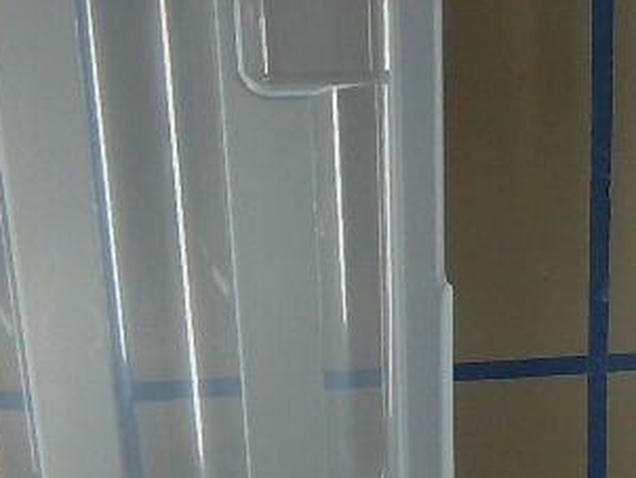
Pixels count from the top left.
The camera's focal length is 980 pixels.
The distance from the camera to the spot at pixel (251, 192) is 47cm.
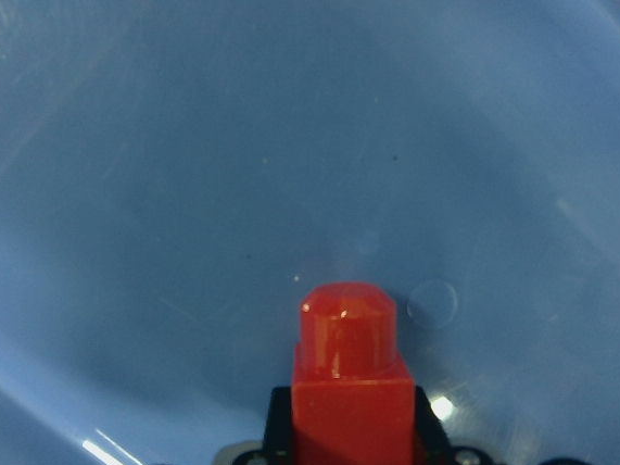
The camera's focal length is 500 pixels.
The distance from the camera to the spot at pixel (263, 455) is 12cm.
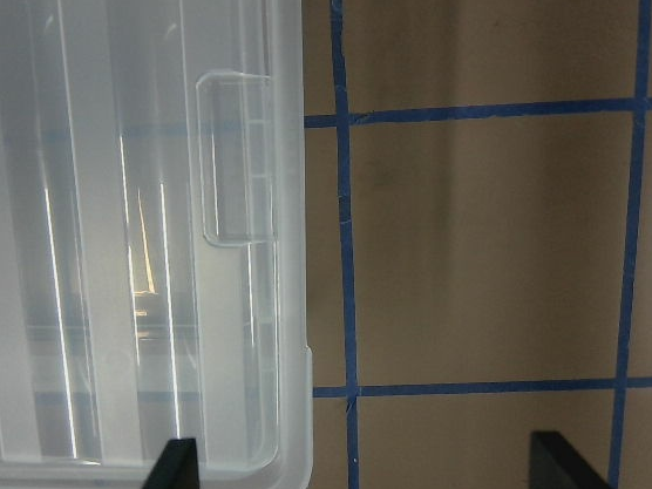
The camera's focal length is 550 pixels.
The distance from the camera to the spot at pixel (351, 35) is 43cm.
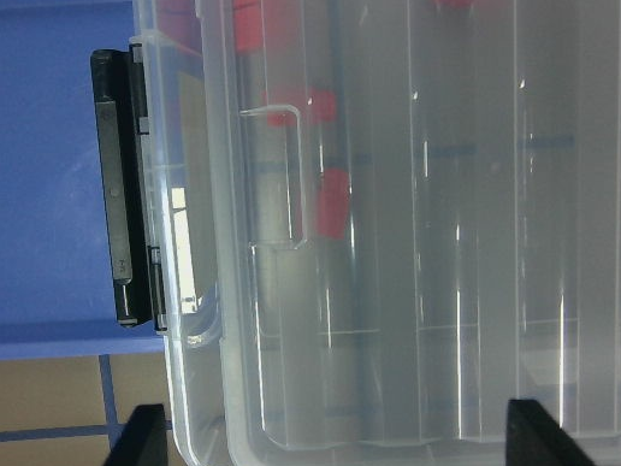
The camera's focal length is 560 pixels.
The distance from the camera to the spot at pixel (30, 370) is 52cm.
